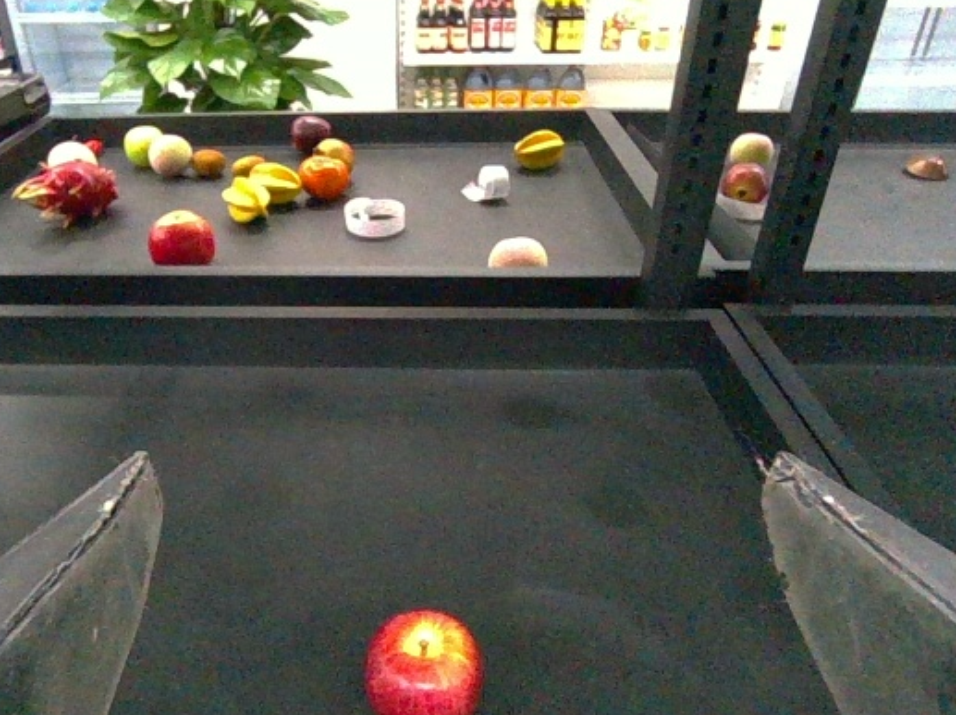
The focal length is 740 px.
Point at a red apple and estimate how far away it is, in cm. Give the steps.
Position in the image: (422, 671)
Endpoints: (365, 675), (483, 675)
Size in pixels = 483 − 365 = 118 px
Physical size ≈ 7.6 cm
Distance from the camera = focal length × physical size / size in pixels = 740 × 7.6 / 118 = 47.7 cm
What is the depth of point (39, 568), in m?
0.07
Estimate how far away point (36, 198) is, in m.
1.17
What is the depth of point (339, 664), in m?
0.53
